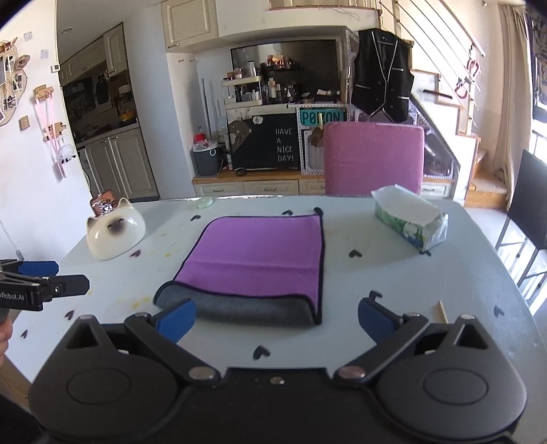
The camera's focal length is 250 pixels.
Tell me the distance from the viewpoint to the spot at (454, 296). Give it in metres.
0.37 meters

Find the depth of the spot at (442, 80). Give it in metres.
1.35 meters

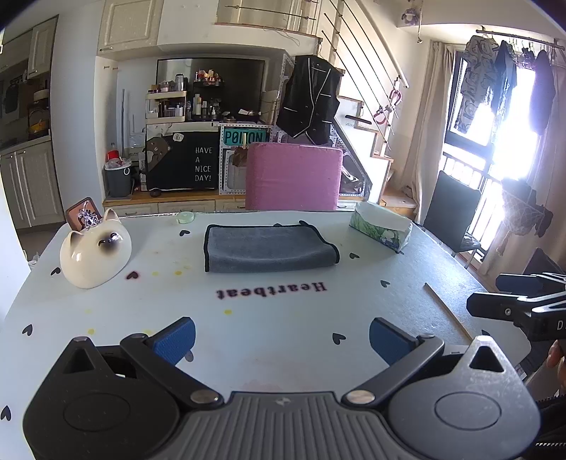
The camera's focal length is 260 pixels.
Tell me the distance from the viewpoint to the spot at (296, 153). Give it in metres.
1.79 meters

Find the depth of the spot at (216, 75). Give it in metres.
1.62 meters

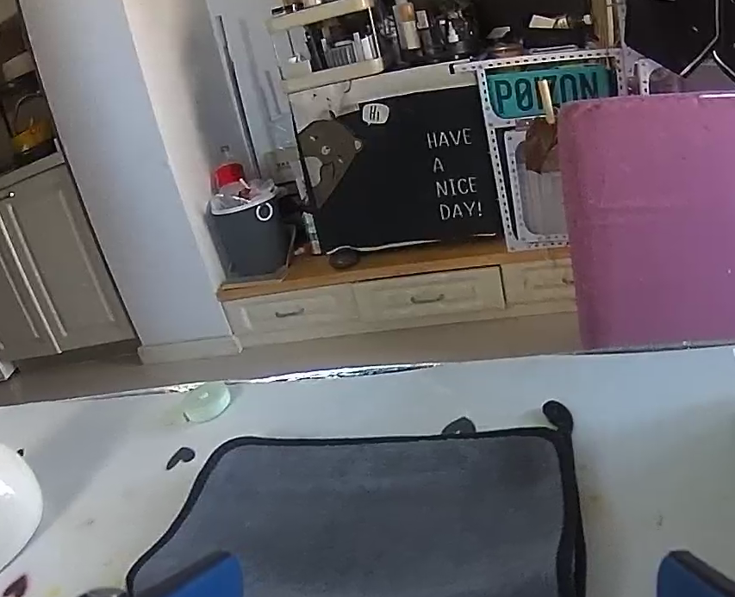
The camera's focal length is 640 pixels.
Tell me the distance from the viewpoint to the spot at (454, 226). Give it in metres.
1.99 meters

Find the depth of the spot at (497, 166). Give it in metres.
1.83 meters

